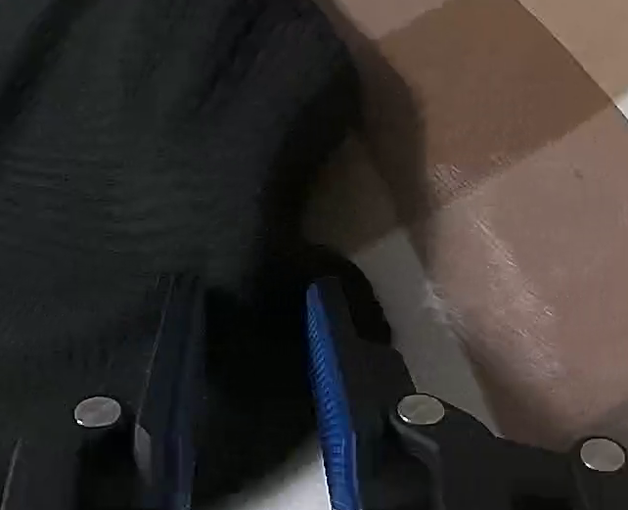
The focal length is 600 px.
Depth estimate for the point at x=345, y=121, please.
0.168 m
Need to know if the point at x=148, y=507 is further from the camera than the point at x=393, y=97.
No
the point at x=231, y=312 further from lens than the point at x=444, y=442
Yes
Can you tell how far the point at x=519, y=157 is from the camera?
0.150 m
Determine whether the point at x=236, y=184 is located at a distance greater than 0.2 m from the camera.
No
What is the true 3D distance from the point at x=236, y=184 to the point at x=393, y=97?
0.056 m
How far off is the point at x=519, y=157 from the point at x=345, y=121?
0.051 m
